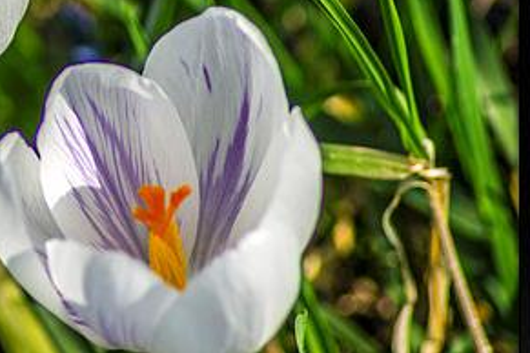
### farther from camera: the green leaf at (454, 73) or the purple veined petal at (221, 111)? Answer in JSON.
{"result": "green leaf"}

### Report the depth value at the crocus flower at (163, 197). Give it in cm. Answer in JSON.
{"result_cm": 32.6}

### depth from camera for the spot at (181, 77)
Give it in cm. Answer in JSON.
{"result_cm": 32.6}

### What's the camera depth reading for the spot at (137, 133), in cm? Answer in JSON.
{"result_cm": 32.8}

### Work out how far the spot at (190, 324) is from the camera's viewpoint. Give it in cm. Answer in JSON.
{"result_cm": 30.1}

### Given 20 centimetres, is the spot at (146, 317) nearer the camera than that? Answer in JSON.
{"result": false}

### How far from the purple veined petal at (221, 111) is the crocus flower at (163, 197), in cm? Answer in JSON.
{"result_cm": 1.5}

